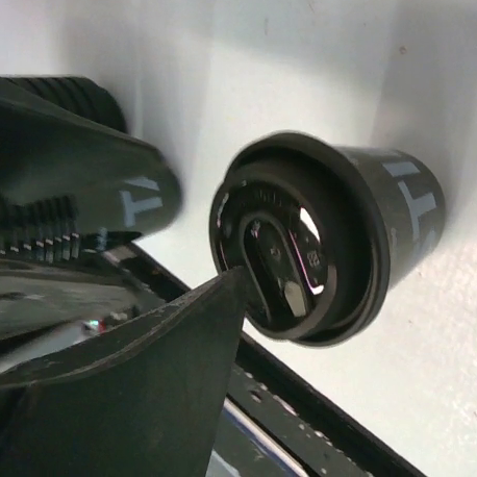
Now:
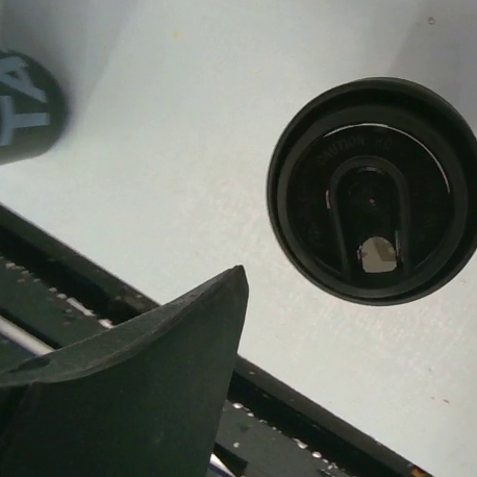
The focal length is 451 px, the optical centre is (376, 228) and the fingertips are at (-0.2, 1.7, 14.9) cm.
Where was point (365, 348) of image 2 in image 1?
[409, 386]
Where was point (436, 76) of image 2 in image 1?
[419, 103]
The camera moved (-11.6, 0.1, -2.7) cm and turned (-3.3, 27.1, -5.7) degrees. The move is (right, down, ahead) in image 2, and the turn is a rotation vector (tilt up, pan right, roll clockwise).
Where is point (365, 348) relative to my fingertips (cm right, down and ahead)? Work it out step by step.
Match in image 1: (409, 386)
Lens distortion: small
Without the rotation = (409, 386) rotated by (3.3, -27.1, 5.7) degrees = (171, 361)
Shift in x = 171 − 365 = -194 px
Pixels from centre = 171 − 376 = -205 px
Depth = (focal length × move right − pixels from centre × move ahead) / shift = (451 × (-11.6) − (-205) × (-2.7)) / (-194) = (-5231.6 − 553.5) / (-194) = -5785.1 / (-194) = 29.8 cm
Right of the camera = (x − centre x) × depth / focal length = (365 − 376) × 29.8 / 451 = -0.7 cm
Down from the camera = (y − centre y) × depth / focal length = (348 − 228) × 29.8 / 451 = 7.9 cm
Offset = (right, down, depth) − fingertips = (-0.7, 7.9, 29.8) − (-0.2, 1.7, 14.9) = (-0.5, 6.2, 14.9) cm
If I closed now, would that point be between the fingertips? no
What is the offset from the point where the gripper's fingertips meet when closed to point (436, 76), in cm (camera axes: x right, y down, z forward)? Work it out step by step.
Match in image 1: (419, 103)
Lens distortion: small
Without the rotation = (419, 103) rotated by (3.3, -27.1, 5.7) degrees = (211, 59)
Shift in x = 211 − 436 = -225 px
Pixels from centre = 211 − 376 = -165 px
Depth = (focal length × move right − pixels from centre × move ahead) / shift = (451 × (-11.6) − (-165) × (-2.7)) / (-225) = (-5231.6 − 445.5) / (-225) = -5677.1 / (-225) = 25.2 cm
Right of the camera = (x − centre x) × depth / focal length = (436 − 376) × 25.2 / 451 = 3.4 cm
Down from the camera = (y − centre y) × depth / focal length = (76 − 228) × 25.2 / 451 = -8.5 cm
Offset = (right, down, depth) − fingertips = (3.4, -8.5, 25.2) − (-0.2, 1.7, 14.9) = (3.6, -10.2, 10.3) cm
If I closed now, would that point be between the fingertips? no
